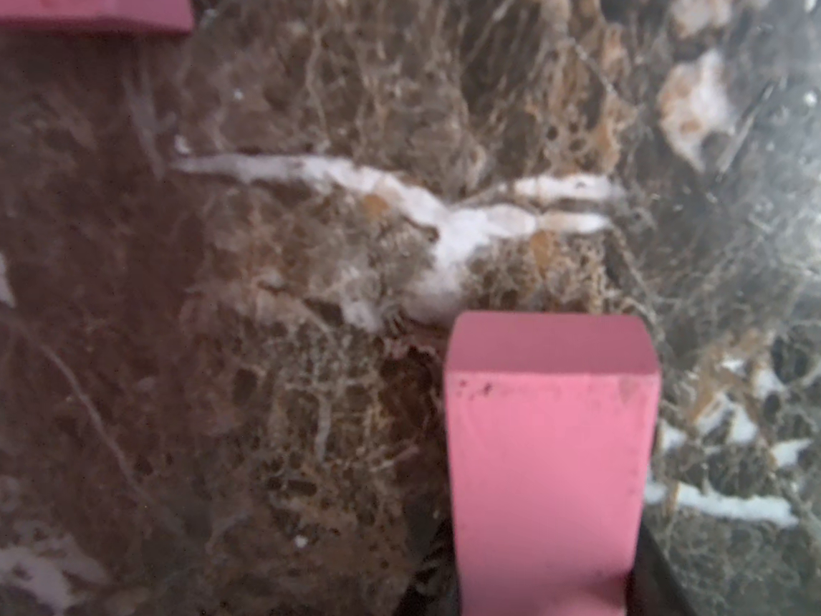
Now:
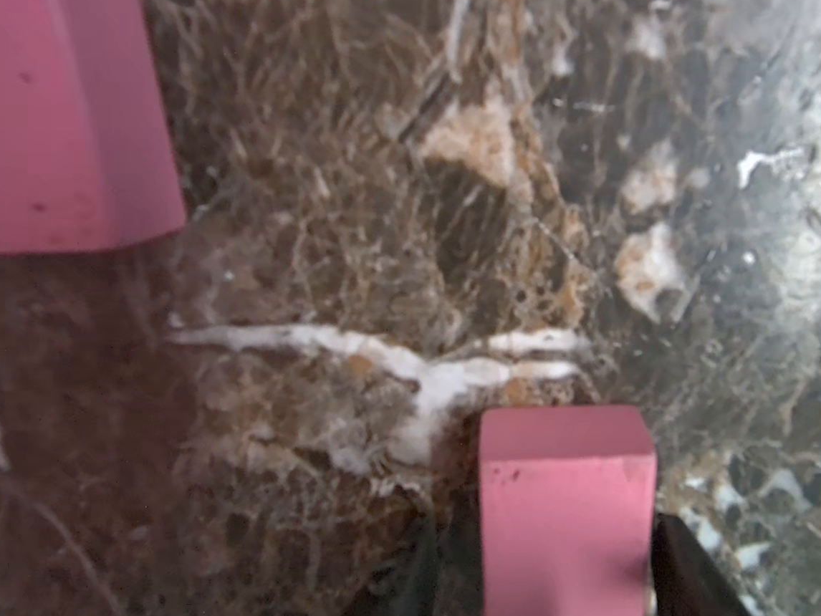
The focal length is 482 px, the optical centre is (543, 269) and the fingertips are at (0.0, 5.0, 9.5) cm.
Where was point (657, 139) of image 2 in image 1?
out of view
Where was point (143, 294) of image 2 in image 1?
[149, 112]
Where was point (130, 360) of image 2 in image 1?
[136, 189]
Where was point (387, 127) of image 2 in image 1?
out of view
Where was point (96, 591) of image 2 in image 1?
[104, 445]
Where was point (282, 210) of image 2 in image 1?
[295, 19]
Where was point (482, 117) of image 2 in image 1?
out of view
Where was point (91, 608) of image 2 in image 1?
[99, 463]
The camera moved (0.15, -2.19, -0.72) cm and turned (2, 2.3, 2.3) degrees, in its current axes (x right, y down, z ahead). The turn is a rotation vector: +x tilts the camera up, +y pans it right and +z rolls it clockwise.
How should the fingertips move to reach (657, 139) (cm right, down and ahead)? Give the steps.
In image 1: out of view, so can't triangulate
Depth by eye ≈ 7.8 cm
Right of the camera = (x - centre x) × depth / focal length = (657 - 543) × 7.8 / 482 = 1.8 cm
Down from the camera = (y - centre y) × depth / focal length = (139 - 269) × 7.8 / 482 = -2.1 cm
Offset = (right, down, depth) - fingertips = (1.8, -2.1, 7.8) - (0.0, 5.0, 9.5) = (1.8, -7.1, -1.7) cm
Between the fingers? no
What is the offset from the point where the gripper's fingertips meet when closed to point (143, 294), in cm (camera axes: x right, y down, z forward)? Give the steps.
In image 1: (149, 112)
Lens distortion: small
Corrected for the turn = (149, 112) rotated by (-2, -2.3, -2.3) degrees = (114, 142)
Disparity in y = 142 - 294 = -152 px
Pixels from centre = 142 - 269 = -127 px
Depth = (focal length × move down - pixels from centre × move ahead) / disparity = (482 × (-2.19) - (-127) × (-0.72)) / (-152) = (-1055.58 - 91.44) / (-152) = -1147.02 / (-152) = 7.5 cm
Right of the camera = (x - centre x) × depth / focal length = (143 - 543) × 7.5 / 482 = -6.2 cm
Down from the camera = (y - centre y) × depth / focal length = (294 - 269) × 7.5 / 482 = 0.4 cm
Offset = (right, down, depth) - fingertips = (-6.2, 0.4, 7.5) - (0.0, 5.0, 9.5) = (-6.2, -4.6, -2.0) cm
Between the fingers? no
